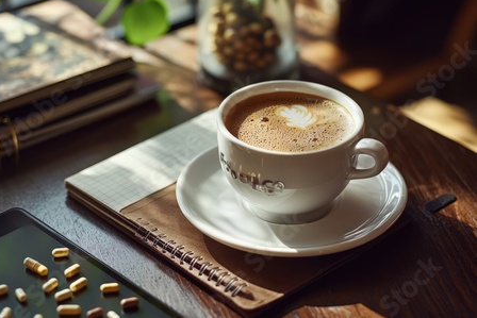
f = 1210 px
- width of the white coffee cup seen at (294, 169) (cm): 11
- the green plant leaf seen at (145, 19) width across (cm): 4
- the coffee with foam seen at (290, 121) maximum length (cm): 9
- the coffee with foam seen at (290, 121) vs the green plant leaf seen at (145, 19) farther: green plant leaf
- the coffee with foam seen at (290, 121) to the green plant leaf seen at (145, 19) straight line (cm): 23
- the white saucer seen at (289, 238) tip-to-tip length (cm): 15
